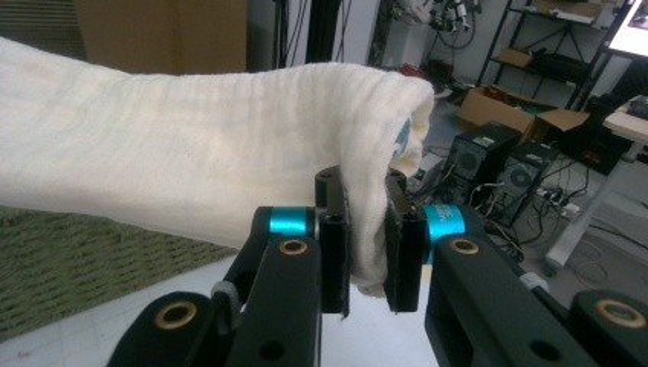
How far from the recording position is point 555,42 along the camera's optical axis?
257.6 cm

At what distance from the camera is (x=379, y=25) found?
2781 mm

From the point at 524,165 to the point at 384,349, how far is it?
4.641 feet

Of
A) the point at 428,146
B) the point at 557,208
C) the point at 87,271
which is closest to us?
the point at 87,271

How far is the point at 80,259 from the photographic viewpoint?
0.276 metres

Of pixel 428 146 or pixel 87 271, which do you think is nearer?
pixel 87 271

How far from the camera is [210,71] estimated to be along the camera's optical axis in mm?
1741

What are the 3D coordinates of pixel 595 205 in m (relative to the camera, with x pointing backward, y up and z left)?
(-1.437, -0.094, -1.190)

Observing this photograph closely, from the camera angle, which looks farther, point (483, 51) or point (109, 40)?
point (483, 51)

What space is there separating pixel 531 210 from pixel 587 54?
5.018 ft

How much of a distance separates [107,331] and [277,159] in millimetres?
269

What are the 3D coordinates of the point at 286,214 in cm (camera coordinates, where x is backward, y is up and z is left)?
(-8.3, -0.8, 0.9)

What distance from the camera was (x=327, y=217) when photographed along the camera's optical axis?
81 mm

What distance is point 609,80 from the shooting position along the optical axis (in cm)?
233.0

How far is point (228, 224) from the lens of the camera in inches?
5.41

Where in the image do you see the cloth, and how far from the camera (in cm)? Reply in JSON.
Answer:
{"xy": [190, 167], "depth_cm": 13.8}

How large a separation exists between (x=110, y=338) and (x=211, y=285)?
95 mm

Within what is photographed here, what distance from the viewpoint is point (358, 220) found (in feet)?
0.295
